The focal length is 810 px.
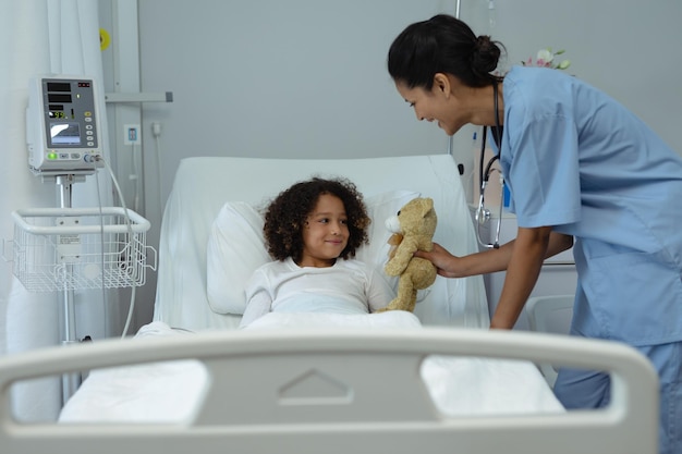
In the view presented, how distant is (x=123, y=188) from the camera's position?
10.4 feet

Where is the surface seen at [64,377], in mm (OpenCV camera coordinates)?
(-753, 410, 2195)

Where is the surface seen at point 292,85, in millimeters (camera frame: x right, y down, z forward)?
(-198, -577, 3283)

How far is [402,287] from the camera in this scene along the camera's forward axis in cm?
224

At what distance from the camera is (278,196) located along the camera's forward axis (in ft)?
8.45

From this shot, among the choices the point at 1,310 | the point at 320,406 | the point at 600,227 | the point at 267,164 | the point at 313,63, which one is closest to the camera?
the point at 320,406

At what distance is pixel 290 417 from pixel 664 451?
109 cm

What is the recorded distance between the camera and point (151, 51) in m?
3.15

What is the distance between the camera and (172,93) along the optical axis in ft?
10.4

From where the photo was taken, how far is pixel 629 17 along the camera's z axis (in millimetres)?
3504

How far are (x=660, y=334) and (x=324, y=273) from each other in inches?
39.5

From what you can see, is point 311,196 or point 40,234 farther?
point 311,196

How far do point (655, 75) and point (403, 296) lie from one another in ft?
6.50

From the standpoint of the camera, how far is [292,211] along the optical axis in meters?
2.46

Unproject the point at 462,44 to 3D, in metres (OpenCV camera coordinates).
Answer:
(0.27, -0.40, 1.76)

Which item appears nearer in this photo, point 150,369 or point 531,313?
point 150,369

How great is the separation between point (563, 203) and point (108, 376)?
3.21 ft

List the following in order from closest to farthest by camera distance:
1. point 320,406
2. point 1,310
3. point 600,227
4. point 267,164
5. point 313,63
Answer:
1. point 320,406
2. point 600,227
3. point 1,310
4. point 267,164
5. point 313,63

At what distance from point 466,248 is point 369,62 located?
1.05 m

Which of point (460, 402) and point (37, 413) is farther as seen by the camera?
point (37, 413)

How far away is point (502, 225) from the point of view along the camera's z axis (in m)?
3.01

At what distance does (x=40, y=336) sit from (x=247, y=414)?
1.39 meters

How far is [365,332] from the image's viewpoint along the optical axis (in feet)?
3.19
